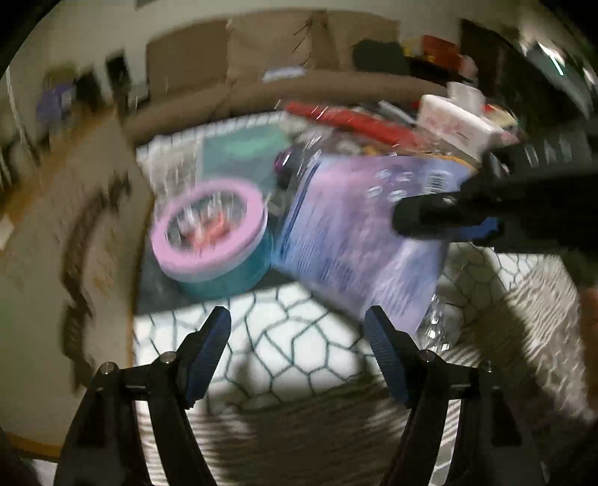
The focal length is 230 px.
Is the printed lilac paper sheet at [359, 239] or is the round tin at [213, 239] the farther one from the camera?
round tin

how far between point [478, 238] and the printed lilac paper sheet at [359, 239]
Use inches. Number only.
3.3

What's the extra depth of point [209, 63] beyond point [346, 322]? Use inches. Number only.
30.2

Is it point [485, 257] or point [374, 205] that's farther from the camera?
point [485, 257]

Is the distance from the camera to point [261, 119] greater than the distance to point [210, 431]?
Yes

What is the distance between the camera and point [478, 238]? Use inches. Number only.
4.5

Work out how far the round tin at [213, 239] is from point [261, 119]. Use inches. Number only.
16.2

